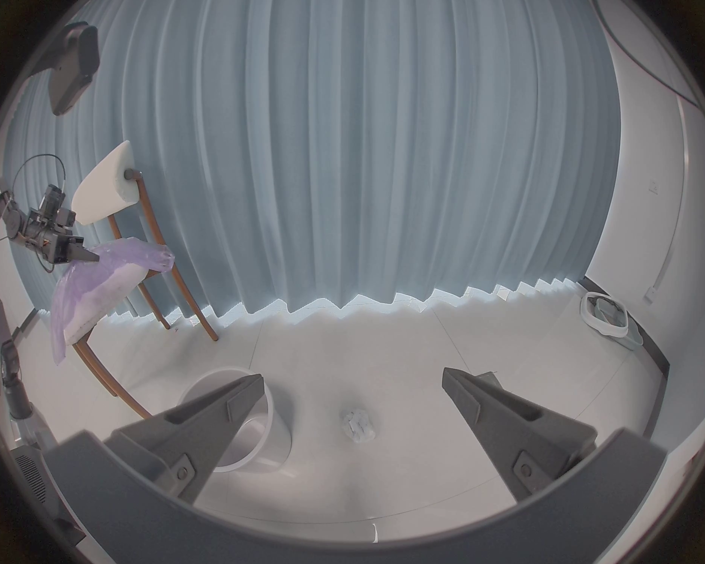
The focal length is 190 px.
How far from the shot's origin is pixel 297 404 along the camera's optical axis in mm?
525

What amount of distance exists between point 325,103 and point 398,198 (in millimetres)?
386

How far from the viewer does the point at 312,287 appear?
2.801 ft

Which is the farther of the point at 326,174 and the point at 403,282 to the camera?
the point at 403,282

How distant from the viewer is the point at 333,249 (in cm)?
71.8

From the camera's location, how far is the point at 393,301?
92.3 cm

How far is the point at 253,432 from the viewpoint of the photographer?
1.425 feet

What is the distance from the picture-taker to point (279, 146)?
499 millimetres

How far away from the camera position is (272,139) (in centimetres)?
46.8

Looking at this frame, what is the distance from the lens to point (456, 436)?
0.412 m

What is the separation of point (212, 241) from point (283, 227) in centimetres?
33.6

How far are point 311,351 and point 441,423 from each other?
19.57 inches

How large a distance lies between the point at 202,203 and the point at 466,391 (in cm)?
87.7

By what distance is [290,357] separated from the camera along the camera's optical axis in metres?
0.673

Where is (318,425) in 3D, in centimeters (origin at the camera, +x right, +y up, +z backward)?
(-9.8, -40.4, -47.0)

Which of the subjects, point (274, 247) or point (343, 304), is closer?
point (274, 247)

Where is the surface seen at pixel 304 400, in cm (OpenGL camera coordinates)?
(-14.9, -36.3, -53.6)

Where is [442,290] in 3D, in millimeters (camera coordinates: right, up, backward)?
(444, -43, -912)

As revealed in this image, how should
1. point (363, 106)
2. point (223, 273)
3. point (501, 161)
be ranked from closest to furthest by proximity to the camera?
1. point (363, 106)
2. point (501, 161)
3. point (223, 273)

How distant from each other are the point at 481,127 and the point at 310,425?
1.123m

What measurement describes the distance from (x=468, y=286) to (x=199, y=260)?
1.265m

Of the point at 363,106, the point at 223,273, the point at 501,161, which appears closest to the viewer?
the point at 363,106

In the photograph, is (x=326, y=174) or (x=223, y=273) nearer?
(x=326, y=174)
